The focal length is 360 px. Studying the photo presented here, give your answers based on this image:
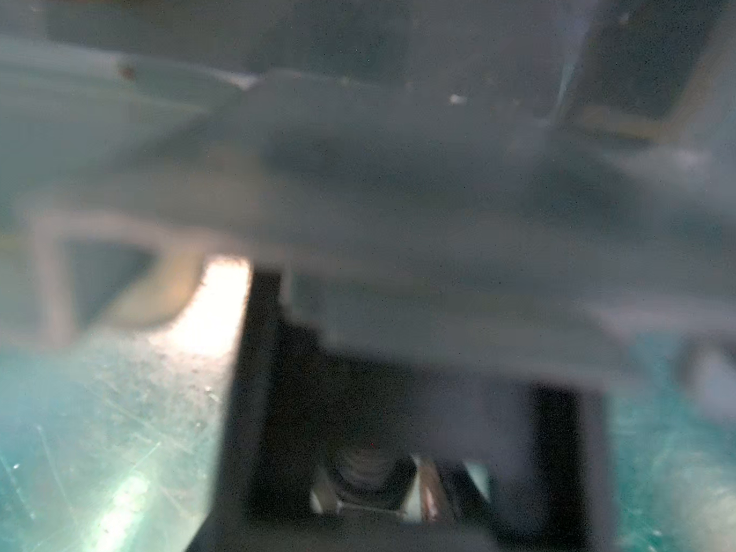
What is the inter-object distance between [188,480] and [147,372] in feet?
0.13

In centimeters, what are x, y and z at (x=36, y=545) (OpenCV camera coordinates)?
(-11.7, 8.9, 11.7)

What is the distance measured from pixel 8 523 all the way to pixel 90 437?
6.0 centimetres

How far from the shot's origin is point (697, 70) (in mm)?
60

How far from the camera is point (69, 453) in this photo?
0.308 feet

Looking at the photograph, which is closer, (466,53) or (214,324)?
(466,53)

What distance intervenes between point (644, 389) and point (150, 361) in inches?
4.50

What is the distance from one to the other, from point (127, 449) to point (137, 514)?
0.03m

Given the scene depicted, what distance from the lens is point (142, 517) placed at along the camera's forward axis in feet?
0.36

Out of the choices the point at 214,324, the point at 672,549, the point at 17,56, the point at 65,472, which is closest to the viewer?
the point at 17,56

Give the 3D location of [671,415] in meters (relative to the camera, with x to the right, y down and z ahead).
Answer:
(0.071, 0.031, 0.097)

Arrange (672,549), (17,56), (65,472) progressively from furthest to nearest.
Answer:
(672,549) > (65,472) > (17,56)

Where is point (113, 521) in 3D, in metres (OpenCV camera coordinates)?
(-0.083, 0.074, 0.111)

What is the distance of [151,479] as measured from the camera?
0.331 feet

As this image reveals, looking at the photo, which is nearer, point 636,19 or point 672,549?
point 636,19

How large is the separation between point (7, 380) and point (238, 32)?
3.77 inches

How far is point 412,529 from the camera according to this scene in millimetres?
59

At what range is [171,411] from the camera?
0.289 feet

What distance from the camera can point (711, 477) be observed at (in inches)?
4.31

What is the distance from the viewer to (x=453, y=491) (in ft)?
0.22

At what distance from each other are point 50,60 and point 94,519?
12.7 centimetres

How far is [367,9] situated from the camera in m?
0.05
